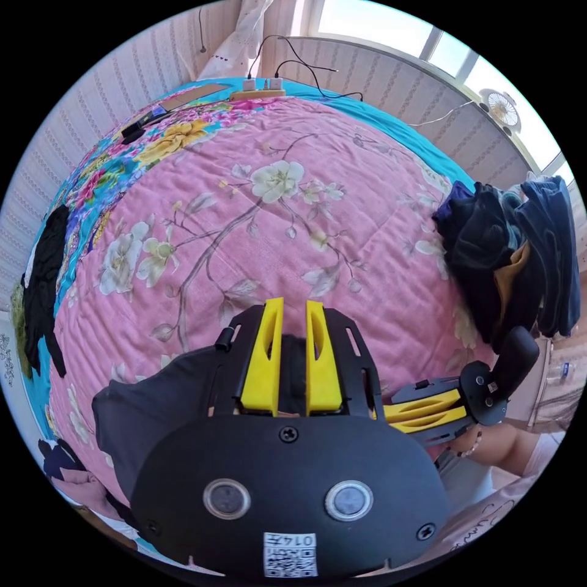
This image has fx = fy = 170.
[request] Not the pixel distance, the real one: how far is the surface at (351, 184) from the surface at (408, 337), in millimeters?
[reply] 249
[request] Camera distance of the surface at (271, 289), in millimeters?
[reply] 195
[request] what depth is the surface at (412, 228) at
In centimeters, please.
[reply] 23.5
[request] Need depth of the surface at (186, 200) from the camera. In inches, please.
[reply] 8.0
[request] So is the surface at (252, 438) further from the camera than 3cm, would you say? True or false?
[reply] True
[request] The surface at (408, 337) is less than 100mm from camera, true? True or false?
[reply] False
